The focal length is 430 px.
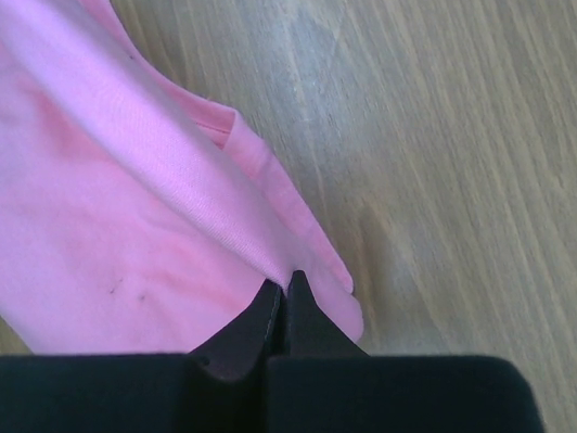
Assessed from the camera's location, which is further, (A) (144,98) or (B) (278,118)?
(B) (278,118)

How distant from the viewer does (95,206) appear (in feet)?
0.728

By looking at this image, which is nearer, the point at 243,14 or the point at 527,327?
the point at 527,327

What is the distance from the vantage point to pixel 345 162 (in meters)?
0.220

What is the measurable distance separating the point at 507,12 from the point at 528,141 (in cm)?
6.5

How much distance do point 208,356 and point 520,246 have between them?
0.604 ft

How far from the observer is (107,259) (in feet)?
0.730

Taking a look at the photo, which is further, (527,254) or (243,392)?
(527,254)

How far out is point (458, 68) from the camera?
0.699 ft

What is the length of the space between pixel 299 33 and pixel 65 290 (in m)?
0.181

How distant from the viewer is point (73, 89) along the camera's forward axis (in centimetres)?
21.0

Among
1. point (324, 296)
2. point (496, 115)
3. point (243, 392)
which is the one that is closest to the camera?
point (243, 392)

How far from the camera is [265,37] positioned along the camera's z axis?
22.6 centimetres

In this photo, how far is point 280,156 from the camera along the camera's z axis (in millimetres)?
225

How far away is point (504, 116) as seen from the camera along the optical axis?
0.210 m

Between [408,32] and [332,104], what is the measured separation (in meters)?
0.053

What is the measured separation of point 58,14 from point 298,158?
133 millimetres

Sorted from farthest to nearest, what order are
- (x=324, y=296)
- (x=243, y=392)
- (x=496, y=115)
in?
(x=496, y=115) > (x=324, y=296) > (x=243, y=392)

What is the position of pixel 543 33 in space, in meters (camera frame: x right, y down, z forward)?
(0.126, -0.091, 0.207)

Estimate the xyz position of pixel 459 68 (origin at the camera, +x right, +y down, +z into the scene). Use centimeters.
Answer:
(8.6, -7.4, 21.3)

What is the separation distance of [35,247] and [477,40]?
25.1 centimetres

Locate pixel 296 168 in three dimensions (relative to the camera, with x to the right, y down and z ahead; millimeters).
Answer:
(4, -25, 224)

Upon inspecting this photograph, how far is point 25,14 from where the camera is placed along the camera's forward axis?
0.205 meters
